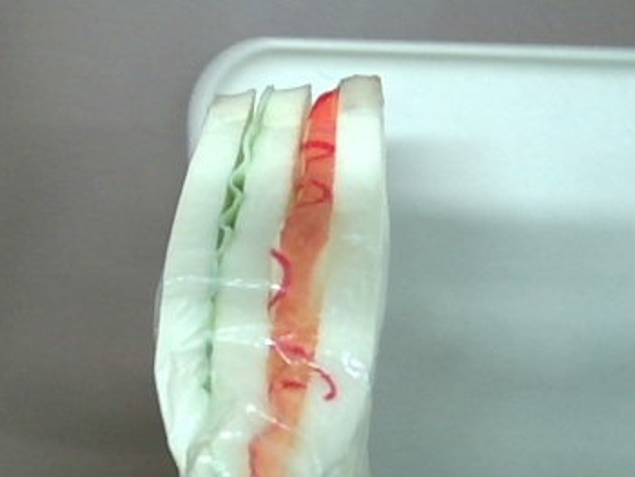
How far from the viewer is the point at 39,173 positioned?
12.30 inches

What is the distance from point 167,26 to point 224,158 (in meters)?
0.145

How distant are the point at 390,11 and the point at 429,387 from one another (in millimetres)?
162

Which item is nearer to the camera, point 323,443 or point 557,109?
point 323,443

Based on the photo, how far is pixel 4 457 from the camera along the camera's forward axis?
0.346 meters

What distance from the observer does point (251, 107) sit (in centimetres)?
18.8

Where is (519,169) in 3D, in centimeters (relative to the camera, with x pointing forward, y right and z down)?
(29.2, 8.3, -2.8)

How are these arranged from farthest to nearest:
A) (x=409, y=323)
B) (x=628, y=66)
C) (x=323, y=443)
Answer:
(x=409, y=323)
(x=628, y=66)
(x=323, y=443)

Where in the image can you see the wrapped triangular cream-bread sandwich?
(271, 327)

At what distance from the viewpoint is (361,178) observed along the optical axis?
16.5 cm

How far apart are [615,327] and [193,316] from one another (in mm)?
222

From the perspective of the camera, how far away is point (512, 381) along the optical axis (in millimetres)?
312

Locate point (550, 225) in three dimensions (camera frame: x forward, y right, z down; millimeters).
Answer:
(296, 97, -5)

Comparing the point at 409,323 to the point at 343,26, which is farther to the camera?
the point at 409,323

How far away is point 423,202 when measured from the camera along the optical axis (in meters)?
0.299

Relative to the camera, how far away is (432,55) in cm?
28.7

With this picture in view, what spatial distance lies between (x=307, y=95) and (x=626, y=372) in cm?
20.5

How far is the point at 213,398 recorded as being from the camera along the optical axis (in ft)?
0.435
